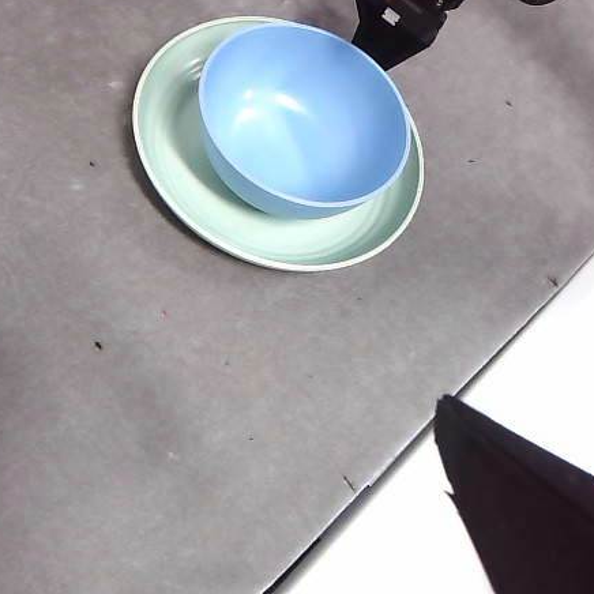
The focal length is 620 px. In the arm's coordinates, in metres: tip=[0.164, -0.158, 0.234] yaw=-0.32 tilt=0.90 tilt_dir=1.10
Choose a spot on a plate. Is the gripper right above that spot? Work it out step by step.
Plate: at (172, 158)
Going straight down, the gripper lands at: (133, 543)
Gap right in the image ≈ 0.011 m
Gap up in the image ≈ 0.225 m
Image right, in the arm's axes = (cos(yaw), sin(yaw)) = (cos(-0.32), sin(-0.32)) = (0.949, -0.315)
Image up, in the arm's axes = (-sin(yaw), cos(yaw)) = (0.315, 0.949)
Move = gap right × image right + gap up × image up = 0.011 × (0.949, -0.315) + 0.225 × (0.315, 0.949) = (0.081, 0.210) m
Target = tip + move = (0.164, -0.158) + (0.081, 0.210) = (0.245, 0.052) m
Length of the move = √(0.081² + 0.210²) = 0.225 m
Lined up (within 0.02 m)? 0.225 ≥ 0.02, so no
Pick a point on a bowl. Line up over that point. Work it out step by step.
Bowl: at (301, 117)
Going straight down, the gripper lands at: (133, 543)
Gap right in the image ≈ 0.103 m
Gap up in the image ≈ 0.278 m
Image right, in the arm's axes = (cos(yaw), sin(yaw)) = (cos(-0.32), sin(-0.32)) = (0.949, -0.315)
Image up, in the arm's axes = (-sin(yaw), cos(yaw)) = (0.315, 0.949)
Move = gap right × image right + gap up × image up = 0.103 × (0.949, -0.315) + 0.278 × (0.315, 0.949) = (0.185, 0.231) m
Target = tip + move = (0.164, -0.158) + (0.185, 0.231) = (0.349, 0.073) m
Length of the move = √(0.185² + 0.231²) = 0.296 m
Lined up to begin with (within 0.02 m)? 0.296 ≥ 0.02, so no
